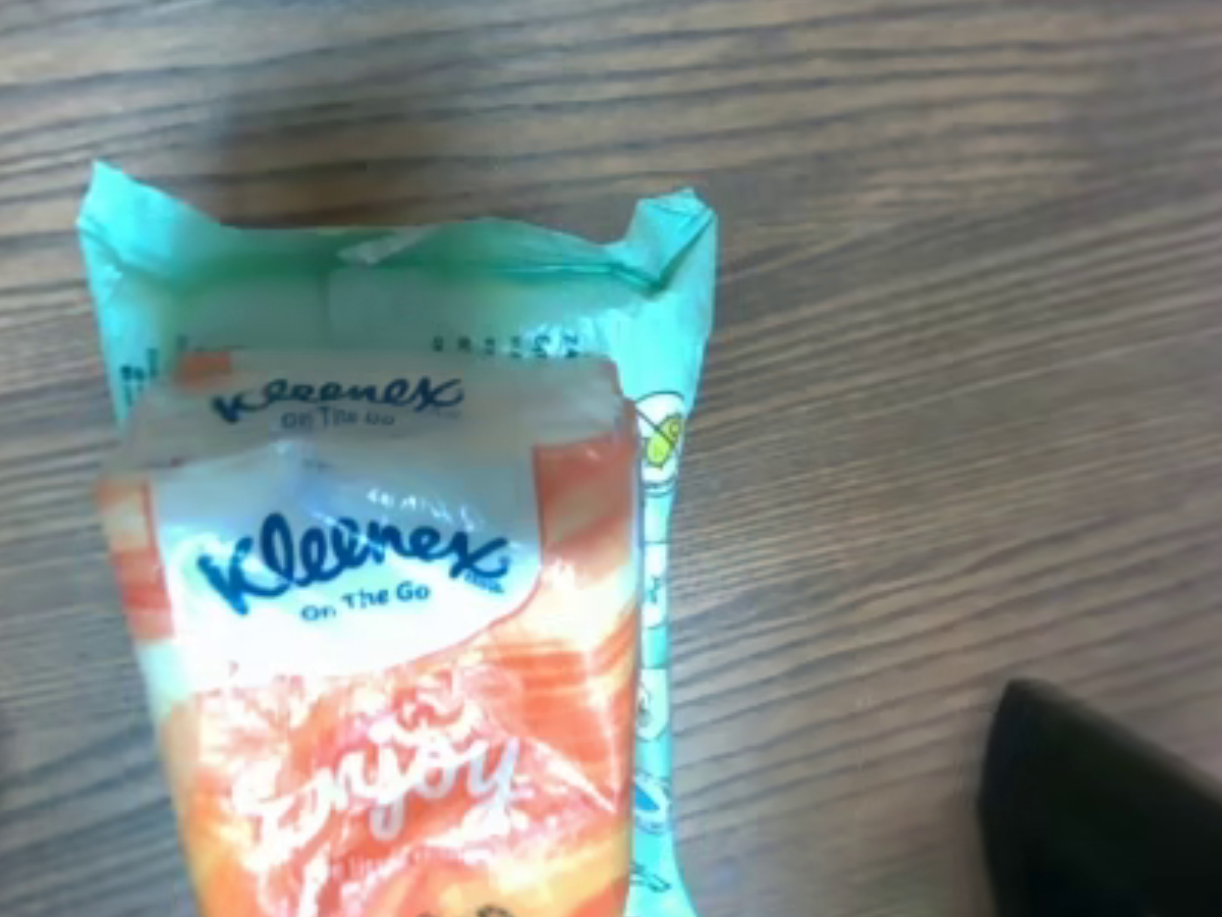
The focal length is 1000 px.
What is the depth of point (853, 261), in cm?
23.5
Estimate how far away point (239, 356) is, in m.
0.11
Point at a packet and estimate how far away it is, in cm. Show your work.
Pixel: (365, 505)
Edges: (139, 641), (636, 641)
Size in the image = 636 - 139 = 497 px
True size ≈ 5.1 cm
Distance from the camera = focal length × true size / size in the image = 1000 × 5.1 / 497 = 10.3 cm
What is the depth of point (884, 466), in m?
0.25
